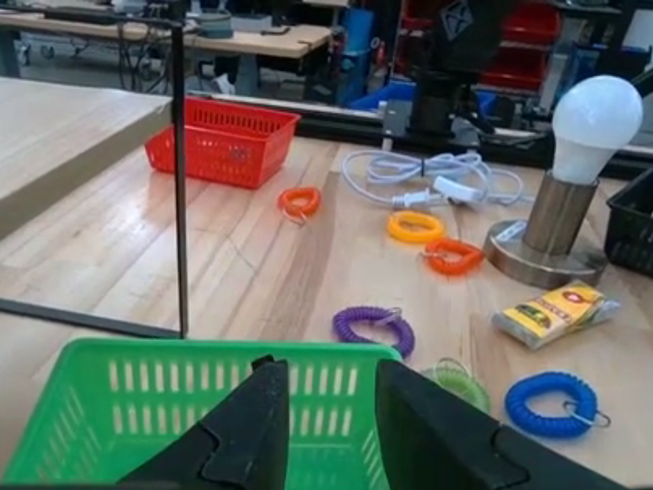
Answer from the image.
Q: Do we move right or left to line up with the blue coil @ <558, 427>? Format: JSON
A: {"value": "right"}
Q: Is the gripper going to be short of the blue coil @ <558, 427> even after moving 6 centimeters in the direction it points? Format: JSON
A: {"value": true}
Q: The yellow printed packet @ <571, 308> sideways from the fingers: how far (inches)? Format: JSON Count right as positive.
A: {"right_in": 7.4}
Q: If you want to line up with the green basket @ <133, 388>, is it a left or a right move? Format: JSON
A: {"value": "left"}
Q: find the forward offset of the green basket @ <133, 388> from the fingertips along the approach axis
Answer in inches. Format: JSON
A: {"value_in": 4.8}
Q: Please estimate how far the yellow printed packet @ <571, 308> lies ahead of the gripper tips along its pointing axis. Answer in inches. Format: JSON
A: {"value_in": 9.6}
